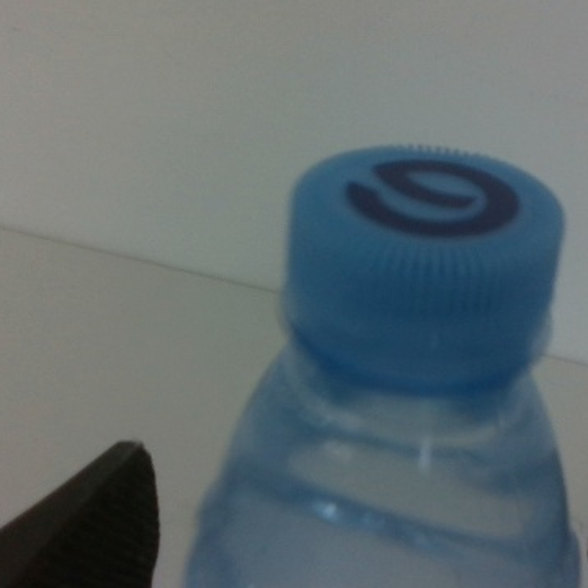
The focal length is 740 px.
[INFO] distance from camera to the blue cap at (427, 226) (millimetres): 337
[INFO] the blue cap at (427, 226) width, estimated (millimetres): 125
